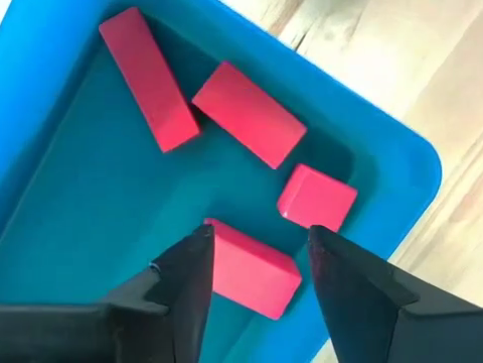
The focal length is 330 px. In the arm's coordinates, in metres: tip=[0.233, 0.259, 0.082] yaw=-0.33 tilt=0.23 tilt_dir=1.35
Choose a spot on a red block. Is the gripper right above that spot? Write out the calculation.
Red block: at (125, 30)
Going straight down, the gripper lands at: (258, 197)
Gap right in the picture ≈ -0.072 m
Gap up in the picture ≈ 0.092 m
Picture right, in the arm's axes = (cos(yaw), sin(yaw)) = (cos(-0.33), sin(-0.33)) = (0.946, -0.324)
Picture up, in the arm's axes = (-sin(yaw), cos(yaw)) = (0.324, 0.946)
Move = gap right × picture right + gap up × picture up = -0.072 × (0.946, -0.324) + 0.092 × (0.324, 0.946) = (-0.038, 0.110) m
New position = tip + move = (0.233, 0.259) + (-0.038, 0.110) = (0.195, 0.369) m
Length of the move = √((-0.038)² + 0.110²) = 0.116 m
Lined up (within 0.02 m)? 0.116 ≥ 0.02, so no
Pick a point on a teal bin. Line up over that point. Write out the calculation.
Teal bin: at (55, 202)
Going straight down, the gripper lands at: (258, 197)
Gap right in the picture ≈ -0.126 m
Gap up in the picture ≈ -0.003 m
Picture right, in the arm's axes = (cos(yaw), sin(yaw)) = (cos(-0.33), sin(-0.33)) = (0.946, -0.324)
Picture up, in the arm's axes = (-sin(yaw), cos(yaw)) = (0.324, 0.946)
Move = gap right × picture right + gap up × picture up = -0.126 × (0.946, -0.324) + (-0.003) × (0.324, 0.946) = (-0.120, 0.038) m
New position = tip + move = (0.233, 0.259) + (-0.120, 0.038) = (0.113, 0.297) m
Length of the move = √((-0.120)² + 0.038²) = 0.126 m
Lined up to begin with (within 0.02 m)? 0.126 ≥ 0.02, so no
